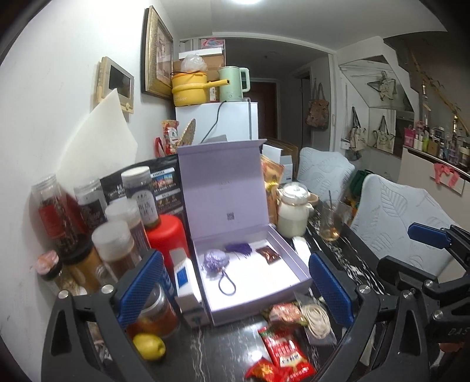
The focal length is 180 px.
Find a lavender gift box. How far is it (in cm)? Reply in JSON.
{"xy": [222, 182], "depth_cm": 46.9}
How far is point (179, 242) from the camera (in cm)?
34.5
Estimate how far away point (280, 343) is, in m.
0.23
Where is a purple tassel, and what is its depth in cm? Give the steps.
Position in the image: (243, 248)
Edge pixels: (225, 249), (252, 249)
Size in pixels = 252 - 225 = 27 px
Actual size ~ 7.5 cm
Depth = focal length * actual size / size in pixels = 180 * 7.5 / 27 = 50.0 cm
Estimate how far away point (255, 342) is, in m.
0.25
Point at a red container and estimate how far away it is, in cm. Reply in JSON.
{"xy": [169, 236], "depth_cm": 32.8}
